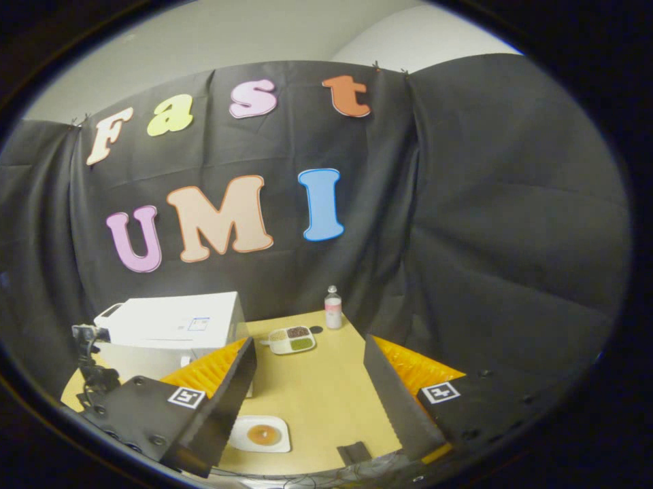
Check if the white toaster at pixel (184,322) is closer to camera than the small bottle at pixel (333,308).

Yes.

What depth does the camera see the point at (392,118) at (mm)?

Estimated at 786 millimeters.

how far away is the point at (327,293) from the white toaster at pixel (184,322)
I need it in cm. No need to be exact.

Estimated: 57 centimeters.

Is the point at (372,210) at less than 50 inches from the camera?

Yes.

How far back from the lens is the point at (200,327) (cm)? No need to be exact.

40 centimeters, roughly.

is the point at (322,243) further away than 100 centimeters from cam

No.

